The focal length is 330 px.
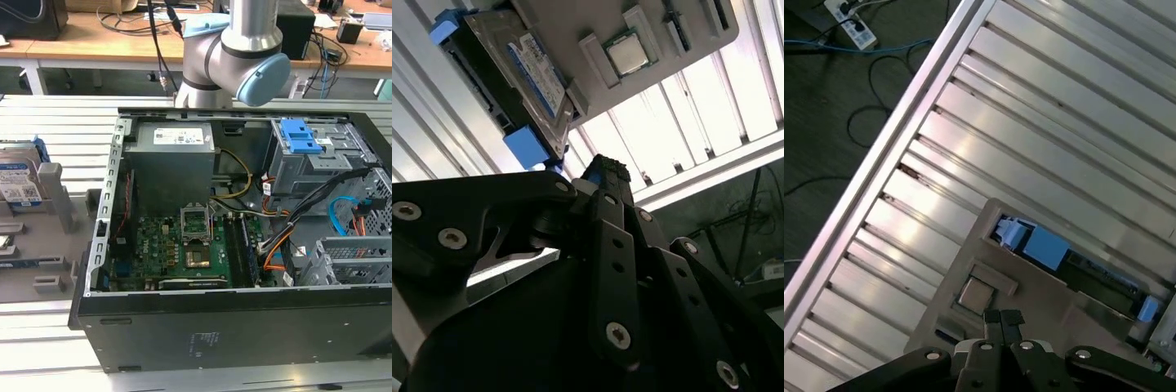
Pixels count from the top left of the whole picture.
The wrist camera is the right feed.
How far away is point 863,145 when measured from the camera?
121.2cm

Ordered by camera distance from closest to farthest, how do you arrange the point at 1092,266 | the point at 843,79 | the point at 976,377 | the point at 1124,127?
the point at 976,377 < the point at 1092,266 < the point at 1124,127 < the point at 843,79

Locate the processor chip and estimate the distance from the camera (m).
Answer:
(978,293), 0.358 m

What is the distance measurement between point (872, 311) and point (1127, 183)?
336 mm

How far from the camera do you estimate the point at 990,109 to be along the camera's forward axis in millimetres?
387

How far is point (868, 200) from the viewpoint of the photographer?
376mm

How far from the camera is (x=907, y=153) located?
380 mm

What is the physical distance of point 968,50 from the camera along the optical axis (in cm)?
39.1

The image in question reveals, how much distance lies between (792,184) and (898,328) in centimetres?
103.9

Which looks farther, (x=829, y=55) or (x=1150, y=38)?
(x=829, y=55)

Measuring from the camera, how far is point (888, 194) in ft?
1.252

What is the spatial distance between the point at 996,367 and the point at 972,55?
369mm

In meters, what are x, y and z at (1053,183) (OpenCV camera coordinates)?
(0.087, -0.015, 0.384)

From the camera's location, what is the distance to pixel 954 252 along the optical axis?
37.5 centimetres

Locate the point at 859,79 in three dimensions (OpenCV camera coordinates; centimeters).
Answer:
(-45.6, -44.0, 122.3)

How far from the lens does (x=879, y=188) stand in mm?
377

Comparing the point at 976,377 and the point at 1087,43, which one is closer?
the point at 976,377

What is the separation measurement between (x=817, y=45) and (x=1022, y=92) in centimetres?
110.1
